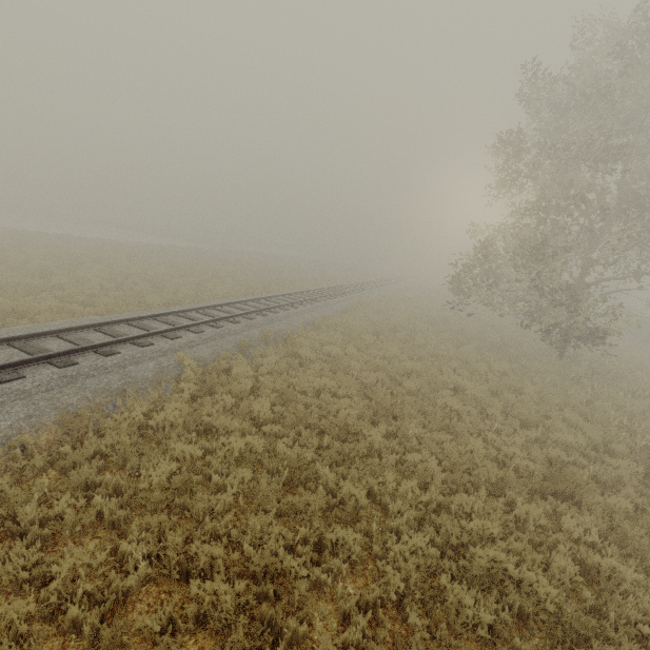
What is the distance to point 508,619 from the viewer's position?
174 inches

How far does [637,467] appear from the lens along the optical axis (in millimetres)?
8660

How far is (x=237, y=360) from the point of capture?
10.5m

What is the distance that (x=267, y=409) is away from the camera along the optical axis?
324 inches

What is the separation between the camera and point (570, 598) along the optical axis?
4994 millimetres

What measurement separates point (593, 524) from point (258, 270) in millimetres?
32268

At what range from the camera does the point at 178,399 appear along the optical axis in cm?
791

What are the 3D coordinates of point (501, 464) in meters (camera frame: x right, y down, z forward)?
(4.26, 3.36, 8.12)

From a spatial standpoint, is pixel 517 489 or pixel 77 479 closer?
pixel 77 479

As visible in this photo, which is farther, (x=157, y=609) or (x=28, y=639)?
(x=157, y=609)

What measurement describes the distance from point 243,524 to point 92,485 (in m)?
2.66

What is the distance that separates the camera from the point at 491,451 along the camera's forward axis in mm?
8233

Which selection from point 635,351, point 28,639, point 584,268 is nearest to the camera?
point 28,639

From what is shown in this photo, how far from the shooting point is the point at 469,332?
21496mm

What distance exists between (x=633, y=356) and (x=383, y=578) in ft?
88.2

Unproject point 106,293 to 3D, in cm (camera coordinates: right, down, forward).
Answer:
(-1059, -151, 1629)

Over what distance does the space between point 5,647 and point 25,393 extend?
193 inches

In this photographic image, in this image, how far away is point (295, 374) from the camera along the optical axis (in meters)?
10.8

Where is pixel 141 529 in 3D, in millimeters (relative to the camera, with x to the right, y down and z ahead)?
(-2626, 2930, 4776)

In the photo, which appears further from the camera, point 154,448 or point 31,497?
point 154,448

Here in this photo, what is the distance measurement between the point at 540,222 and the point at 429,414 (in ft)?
35.4

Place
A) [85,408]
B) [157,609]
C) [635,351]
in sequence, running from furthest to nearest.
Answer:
[635,351] > [85,408] > [157,609]
